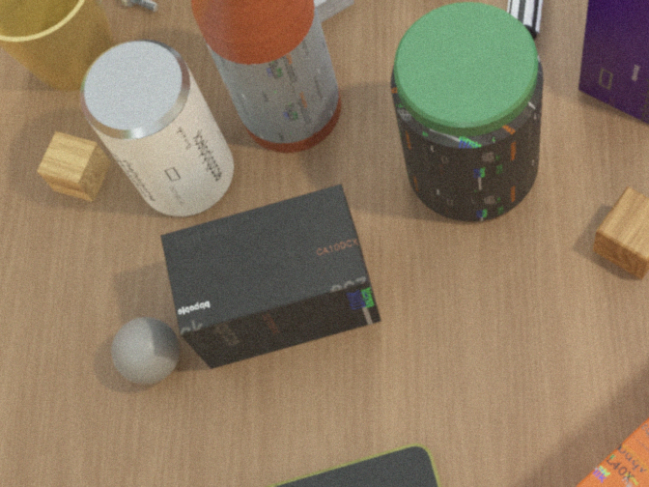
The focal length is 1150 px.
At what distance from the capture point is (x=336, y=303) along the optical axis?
672mm

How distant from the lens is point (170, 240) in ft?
2.228

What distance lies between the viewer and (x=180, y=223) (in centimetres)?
76.6

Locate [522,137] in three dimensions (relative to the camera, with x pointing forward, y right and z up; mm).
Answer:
(645, 111, 60)

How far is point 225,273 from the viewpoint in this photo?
2.184 feet

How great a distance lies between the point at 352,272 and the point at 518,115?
0.128 meters

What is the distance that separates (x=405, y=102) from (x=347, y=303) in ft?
0.411

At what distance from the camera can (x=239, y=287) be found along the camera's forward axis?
2.170ft

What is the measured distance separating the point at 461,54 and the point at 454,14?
27mm

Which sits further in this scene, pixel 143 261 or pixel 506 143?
pixel 143 261

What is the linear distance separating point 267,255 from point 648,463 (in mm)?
264

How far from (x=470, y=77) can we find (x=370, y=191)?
0.150m

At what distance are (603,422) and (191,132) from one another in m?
0.298

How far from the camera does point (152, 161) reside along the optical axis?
2.252ft

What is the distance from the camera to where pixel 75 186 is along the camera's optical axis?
2.505 ft

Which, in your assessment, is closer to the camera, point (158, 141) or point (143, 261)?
point (158, 141)

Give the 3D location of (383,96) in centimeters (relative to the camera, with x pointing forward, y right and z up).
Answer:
(77.9, 4.0, 10.0)

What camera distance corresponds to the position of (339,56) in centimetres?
79.5

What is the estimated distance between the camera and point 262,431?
70.5 cm

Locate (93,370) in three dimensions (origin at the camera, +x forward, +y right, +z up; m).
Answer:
(0.737, -0.148, -0.081)
